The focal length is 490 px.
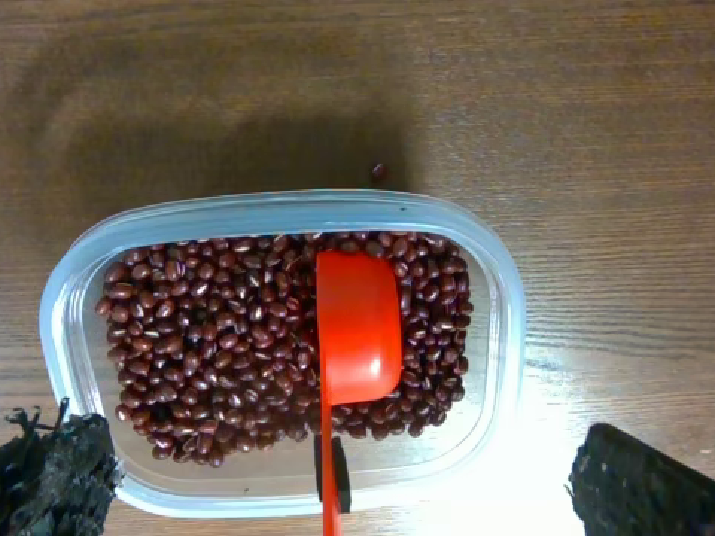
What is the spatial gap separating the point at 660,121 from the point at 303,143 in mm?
163

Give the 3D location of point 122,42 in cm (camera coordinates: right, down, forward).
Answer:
(-9.6, -9.3, 19.5)

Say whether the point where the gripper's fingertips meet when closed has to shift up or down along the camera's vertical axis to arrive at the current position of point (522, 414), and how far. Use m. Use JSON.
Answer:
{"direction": "down", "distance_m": 0.046}

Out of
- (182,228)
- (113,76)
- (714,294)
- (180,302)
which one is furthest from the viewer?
(714,294)

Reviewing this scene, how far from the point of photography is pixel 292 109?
0.208 m

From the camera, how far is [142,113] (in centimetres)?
20.4

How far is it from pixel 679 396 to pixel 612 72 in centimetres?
18.1

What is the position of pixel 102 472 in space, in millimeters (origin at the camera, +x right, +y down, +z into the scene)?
(-48, 38, 89)

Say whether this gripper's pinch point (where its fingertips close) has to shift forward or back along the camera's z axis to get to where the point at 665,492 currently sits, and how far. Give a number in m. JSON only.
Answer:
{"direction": "back", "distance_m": 0.025}

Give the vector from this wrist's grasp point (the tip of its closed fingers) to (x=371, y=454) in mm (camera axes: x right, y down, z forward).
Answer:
(7, 44, 108)

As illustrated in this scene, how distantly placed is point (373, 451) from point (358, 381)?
4.8cm

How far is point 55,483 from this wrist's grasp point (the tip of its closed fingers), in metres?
0.050

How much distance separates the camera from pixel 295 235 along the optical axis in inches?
7.09

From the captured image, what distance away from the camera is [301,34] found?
0.199m

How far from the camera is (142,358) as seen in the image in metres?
0.179

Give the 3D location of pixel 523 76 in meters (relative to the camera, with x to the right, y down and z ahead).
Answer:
(0.072, -0.083, 0.209)

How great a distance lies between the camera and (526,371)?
257 mm

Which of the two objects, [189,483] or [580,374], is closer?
[189,483]

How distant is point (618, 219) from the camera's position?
0.764 feet

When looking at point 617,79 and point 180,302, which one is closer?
point 180,302

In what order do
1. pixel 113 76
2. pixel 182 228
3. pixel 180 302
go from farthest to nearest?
pixel 113 76, pixel 180 302, pixel 182 228

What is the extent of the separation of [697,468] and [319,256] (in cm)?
27.1

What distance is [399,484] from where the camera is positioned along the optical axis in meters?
0.187

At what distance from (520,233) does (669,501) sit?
173 millimetres

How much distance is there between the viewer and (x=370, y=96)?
0.208 m

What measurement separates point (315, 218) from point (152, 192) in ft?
0.338

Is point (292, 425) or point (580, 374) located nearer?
point (292, 425)
